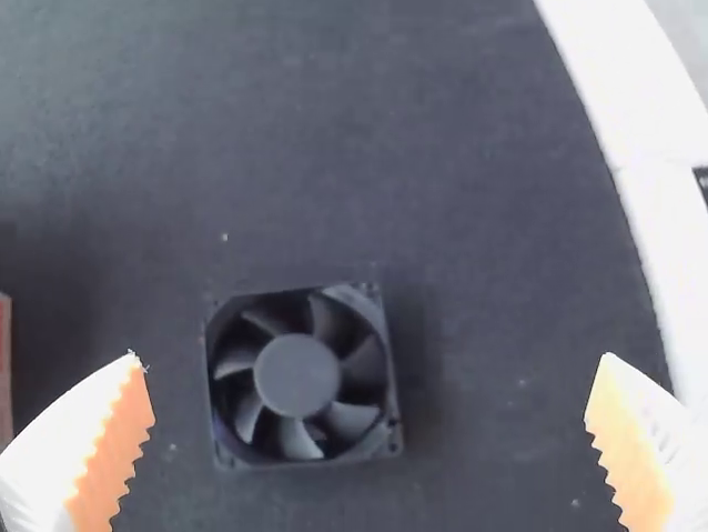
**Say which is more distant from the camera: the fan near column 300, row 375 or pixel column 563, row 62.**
pixel column 563, row 62

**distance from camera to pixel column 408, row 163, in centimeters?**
37.4 cm

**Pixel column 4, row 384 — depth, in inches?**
12.1 in

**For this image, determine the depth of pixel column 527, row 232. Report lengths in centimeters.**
35.7 cm

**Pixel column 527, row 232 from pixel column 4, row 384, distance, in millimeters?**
335 mm

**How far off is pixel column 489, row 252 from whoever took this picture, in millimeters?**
352 mm

